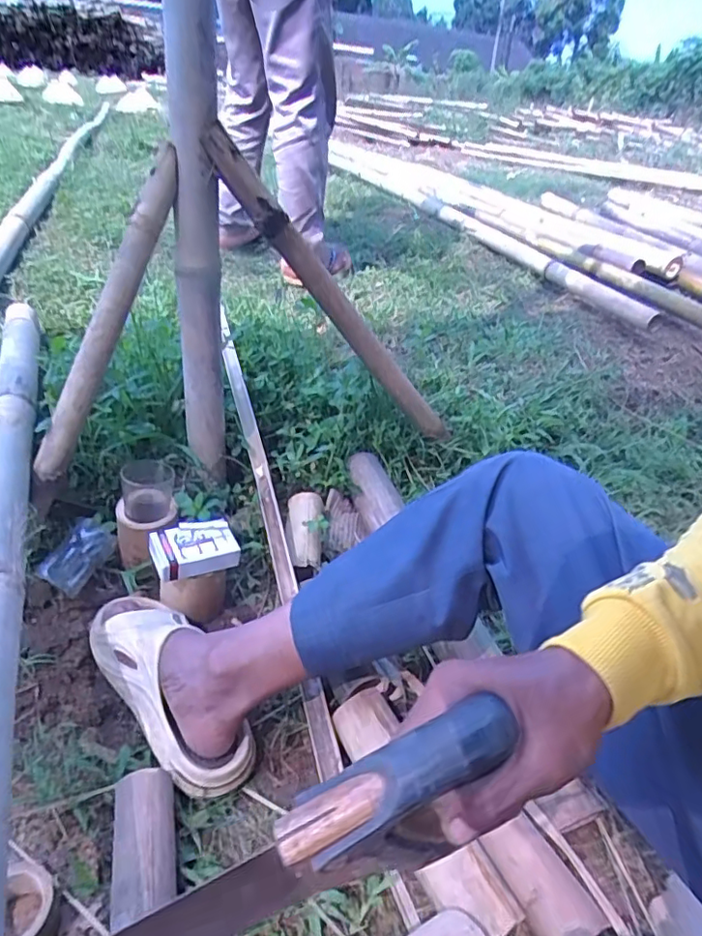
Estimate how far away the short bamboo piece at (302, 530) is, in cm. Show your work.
Opposite edges: (306, 491), (302, 568)
Physical size ≈ 11.5 cm
Size in the image = sqrt((306 - 302)^2 + (568 - 491)^2) = 77 px
Focal length ≈ 570 px
Depth = focal length * physical size / size in the image = 570 * 11.5 / 77 = 85.1 cm
